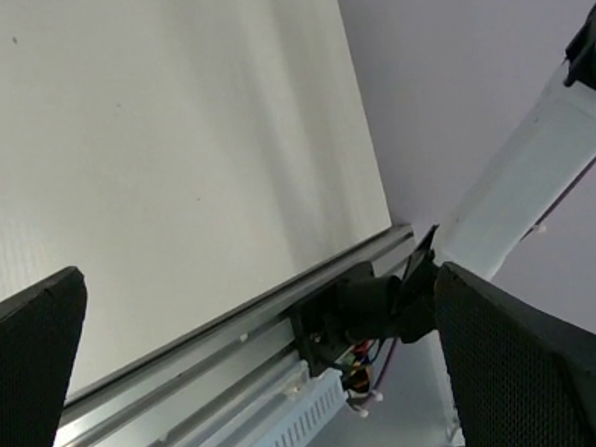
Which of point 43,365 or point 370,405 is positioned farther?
point 370,405

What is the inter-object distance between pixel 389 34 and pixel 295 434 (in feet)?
1.923

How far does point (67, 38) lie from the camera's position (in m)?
0.369

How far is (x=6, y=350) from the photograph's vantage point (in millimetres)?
102

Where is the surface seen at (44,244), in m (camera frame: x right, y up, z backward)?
(-0.144, -0.012, -0.329)

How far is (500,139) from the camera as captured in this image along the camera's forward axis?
2.702 feet

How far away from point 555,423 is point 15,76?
1.092 feet

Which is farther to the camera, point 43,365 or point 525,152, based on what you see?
point 525,152

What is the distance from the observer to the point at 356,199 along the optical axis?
74.1cm

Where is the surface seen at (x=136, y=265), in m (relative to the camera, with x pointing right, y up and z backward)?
(-0.108, -0.028, -0.391)

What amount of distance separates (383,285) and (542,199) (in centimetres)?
17.9

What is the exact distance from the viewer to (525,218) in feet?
1.587

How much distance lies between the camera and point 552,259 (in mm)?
828

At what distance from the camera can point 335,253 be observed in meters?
0.660

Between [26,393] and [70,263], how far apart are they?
0.248m

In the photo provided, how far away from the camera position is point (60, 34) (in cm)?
36.3

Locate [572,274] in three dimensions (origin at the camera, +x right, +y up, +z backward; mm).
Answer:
(367, -68, -821)

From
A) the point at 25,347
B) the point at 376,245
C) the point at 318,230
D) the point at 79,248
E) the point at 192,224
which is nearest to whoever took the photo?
the point at 25,347

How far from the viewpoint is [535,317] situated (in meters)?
0.109

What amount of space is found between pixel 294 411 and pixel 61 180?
0.965 ft

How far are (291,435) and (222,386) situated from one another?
103 millimetres

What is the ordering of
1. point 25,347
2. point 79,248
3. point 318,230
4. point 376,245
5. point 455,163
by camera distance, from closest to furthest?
point 25,347 → point 79,248 → point 318,230 → point 376,245 → point 455,163

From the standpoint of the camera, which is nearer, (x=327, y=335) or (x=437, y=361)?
(x=327, y=335)
